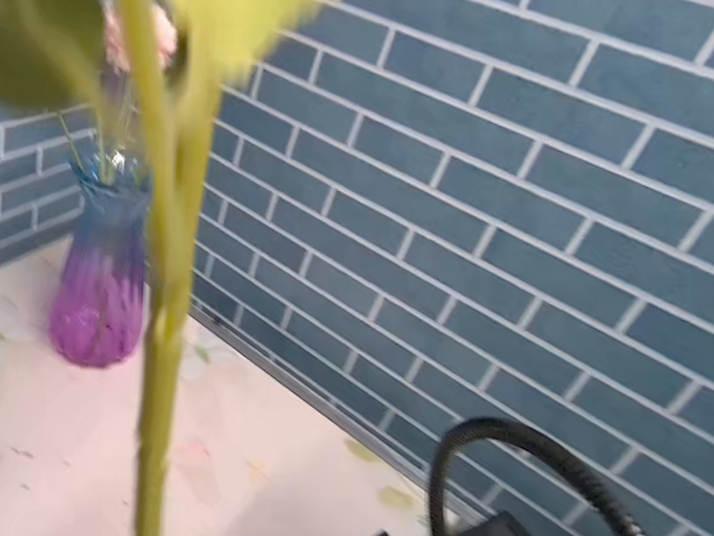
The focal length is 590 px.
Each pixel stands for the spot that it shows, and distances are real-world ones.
| distance the spot at pixel column 257, row 310 to the spot at pixel column 290, row 479 | 230 mm |
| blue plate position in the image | no blue plate in view |
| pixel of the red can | not in the image |
| stem pixel | column 152, row 478 |
| the spot at pixel column 17, row 223 camera distance | 683 mm |
